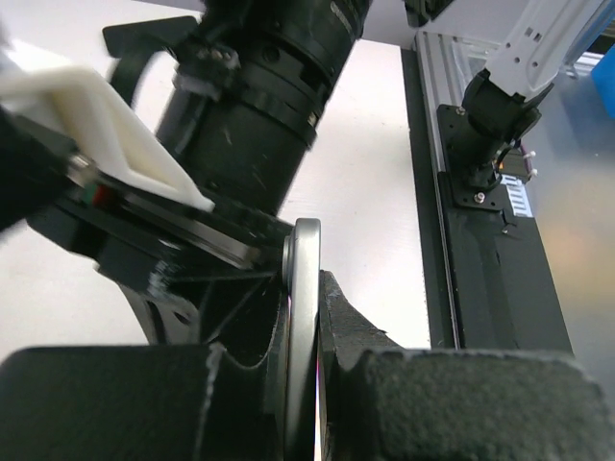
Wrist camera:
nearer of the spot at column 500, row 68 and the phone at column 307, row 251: the phone at column 307, row 251
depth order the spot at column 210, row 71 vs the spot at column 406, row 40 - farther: the spot at column 406, row 40
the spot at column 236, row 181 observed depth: 133 mm
